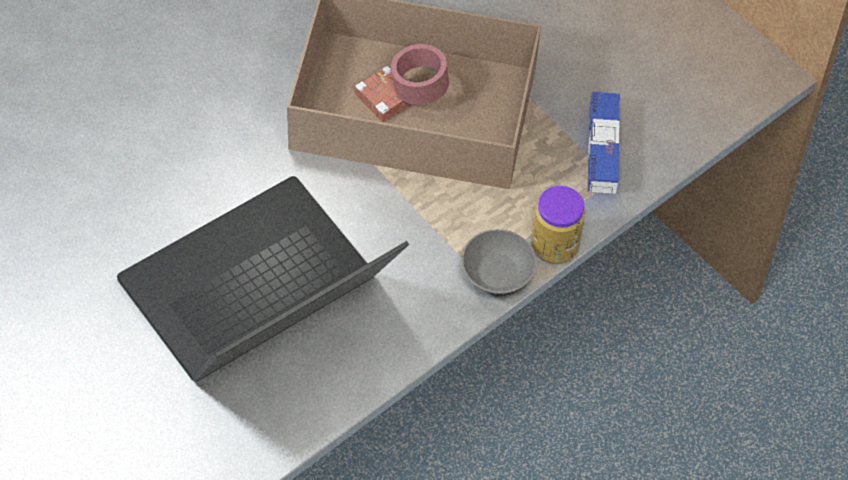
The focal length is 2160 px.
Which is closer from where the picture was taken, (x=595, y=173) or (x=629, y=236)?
(x=595, y=173)

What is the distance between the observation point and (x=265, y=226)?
3542 millimetres

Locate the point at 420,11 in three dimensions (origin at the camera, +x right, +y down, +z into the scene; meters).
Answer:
(-0.006, -0.389, 3.674)

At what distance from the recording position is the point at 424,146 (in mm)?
3555

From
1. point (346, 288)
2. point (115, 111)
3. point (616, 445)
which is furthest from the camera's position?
point (616, 445)

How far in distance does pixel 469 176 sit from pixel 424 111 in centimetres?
16.1

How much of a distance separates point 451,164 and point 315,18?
34.4 centimetres

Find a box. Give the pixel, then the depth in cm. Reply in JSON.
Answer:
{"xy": [380, 94], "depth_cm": 367.1}

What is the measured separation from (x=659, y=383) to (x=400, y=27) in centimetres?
99.1

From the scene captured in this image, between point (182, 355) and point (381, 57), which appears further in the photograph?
point (381, 57)

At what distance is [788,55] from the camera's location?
3.78 m

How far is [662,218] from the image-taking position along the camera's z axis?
4.47 metres

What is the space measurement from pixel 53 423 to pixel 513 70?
3.318 feet

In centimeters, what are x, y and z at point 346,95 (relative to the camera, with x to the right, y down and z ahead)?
(-13.3, -24.8, 370.1)

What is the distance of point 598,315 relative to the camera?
14.278ft

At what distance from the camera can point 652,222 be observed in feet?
14.69

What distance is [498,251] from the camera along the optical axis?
353.6 centimetres

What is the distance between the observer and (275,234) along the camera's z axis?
353.4 centimetres

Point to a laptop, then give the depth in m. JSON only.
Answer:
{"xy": [246, 277], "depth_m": 3.486}
